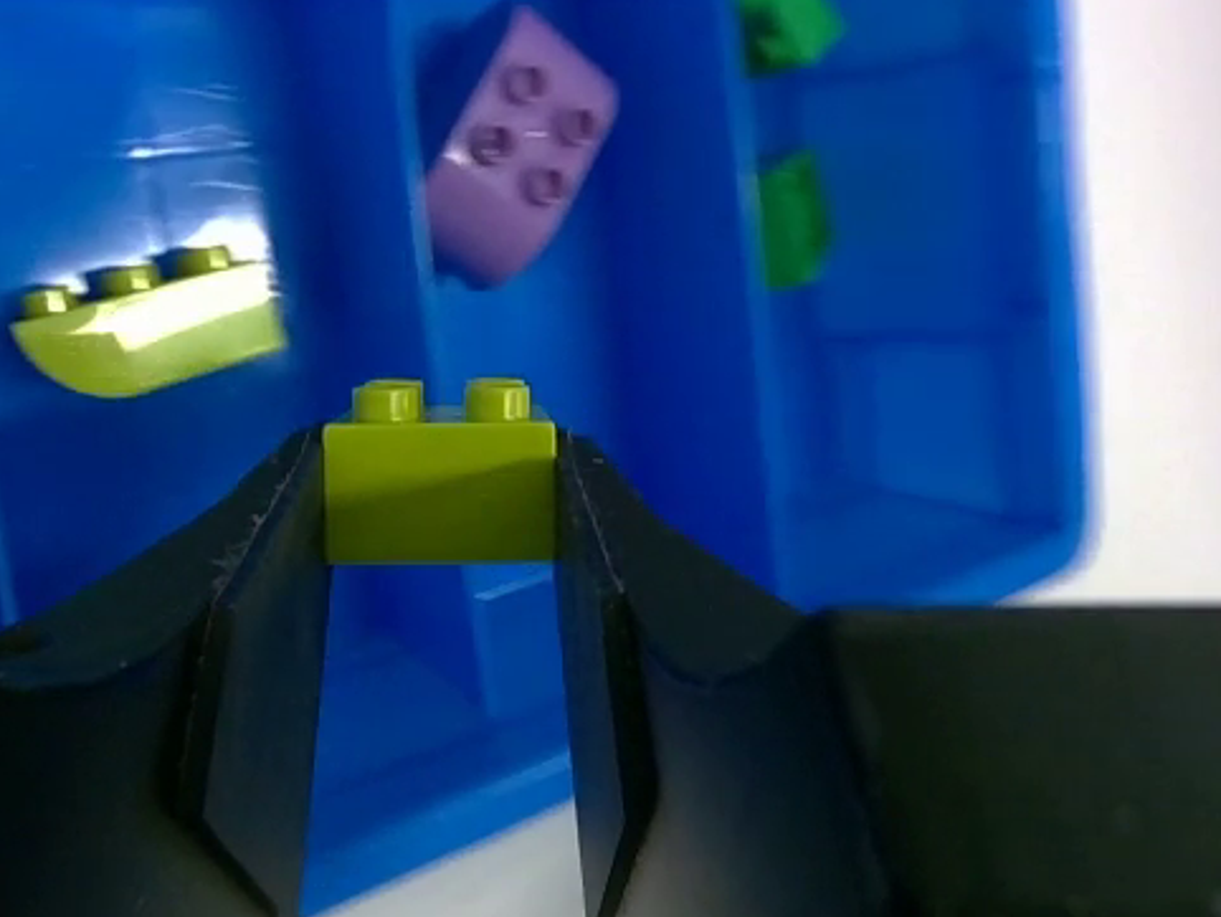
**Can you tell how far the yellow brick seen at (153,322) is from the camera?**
7.5 inches

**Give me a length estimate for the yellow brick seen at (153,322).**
1.9 inches

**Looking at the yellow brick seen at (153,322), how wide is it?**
1.0 inches

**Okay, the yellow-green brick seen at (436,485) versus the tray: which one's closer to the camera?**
the yellow-green brick

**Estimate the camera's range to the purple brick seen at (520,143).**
8.5 inches

